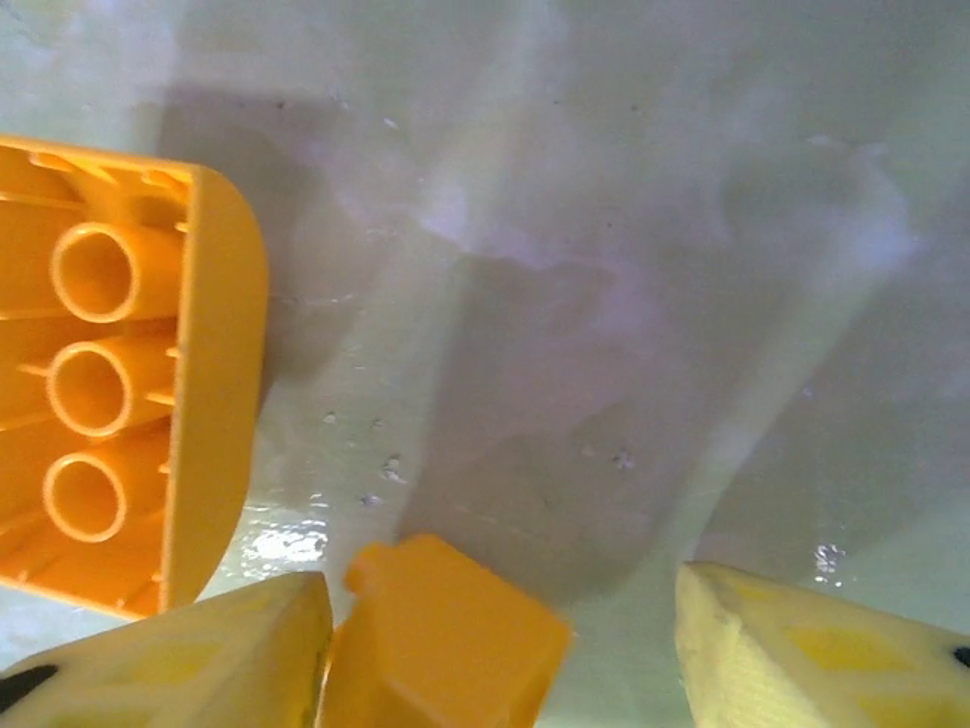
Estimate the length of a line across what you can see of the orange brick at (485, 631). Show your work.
Actual size ≈ 3.4 cm
Opposite edges: (337, 631), (569, 631)
Apparent size = 569 − 337 = 232 px
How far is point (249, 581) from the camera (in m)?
0.11
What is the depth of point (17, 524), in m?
0.09
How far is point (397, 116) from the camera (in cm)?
9.0
